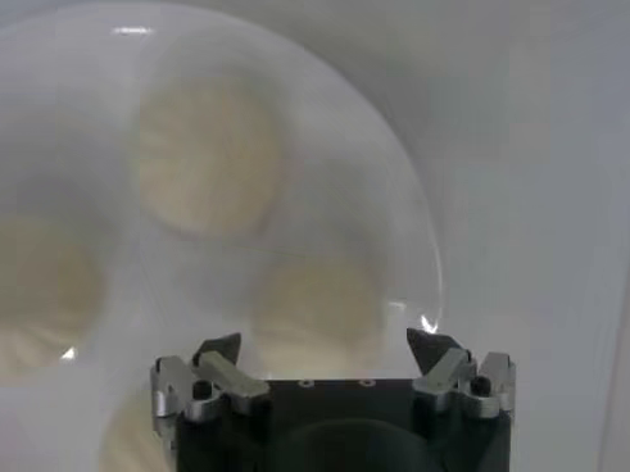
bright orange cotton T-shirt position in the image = not in the image
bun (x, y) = (x=317, y=308)
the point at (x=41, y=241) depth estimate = 21.2 centimetres
